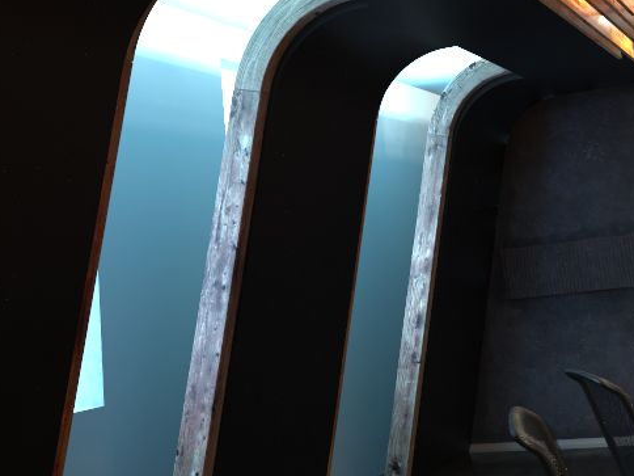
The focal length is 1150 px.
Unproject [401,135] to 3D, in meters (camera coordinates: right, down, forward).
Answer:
(0.87, -1.03, 11.86)

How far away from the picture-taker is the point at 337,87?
7174 millimetres

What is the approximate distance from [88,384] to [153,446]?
64 cm

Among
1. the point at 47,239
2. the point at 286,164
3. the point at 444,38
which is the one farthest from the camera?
the point at 444,38

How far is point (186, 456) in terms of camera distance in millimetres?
6579

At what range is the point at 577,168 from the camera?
34.8 feet

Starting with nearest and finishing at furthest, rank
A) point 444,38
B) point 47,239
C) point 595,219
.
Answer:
point 47,239
point 444,38
point 595,219

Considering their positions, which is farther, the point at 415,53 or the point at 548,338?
the point at 548,338

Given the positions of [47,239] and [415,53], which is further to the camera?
[415,53]

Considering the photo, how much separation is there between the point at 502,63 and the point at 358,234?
175 centimetres

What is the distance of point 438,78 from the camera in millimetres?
11986

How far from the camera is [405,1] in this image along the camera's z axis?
20.4 ft

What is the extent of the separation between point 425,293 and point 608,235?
81.4 inches

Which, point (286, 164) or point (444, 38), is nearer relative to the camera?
point (286, 164)

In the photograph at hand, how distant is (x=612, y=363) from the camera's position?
10524 millimetres

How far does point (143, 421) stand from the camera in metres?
7.24

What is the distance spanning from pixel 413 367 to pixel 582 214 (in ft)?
7.53

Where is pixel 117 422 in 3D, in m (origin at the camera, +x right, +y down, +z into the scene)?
(-1.13, 1.02, 7.00)

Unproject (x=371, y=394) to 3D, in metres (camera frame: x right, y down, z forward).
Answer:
(0.47, 1.29, 10.41)

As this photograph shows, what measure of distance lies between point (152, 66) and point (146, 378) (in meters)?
1.96

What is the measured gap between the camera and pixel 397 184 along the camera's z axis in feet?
38.0

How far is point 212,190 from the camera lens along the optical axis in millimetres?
8219

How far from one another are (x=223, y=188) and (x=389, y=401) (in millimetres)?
4736
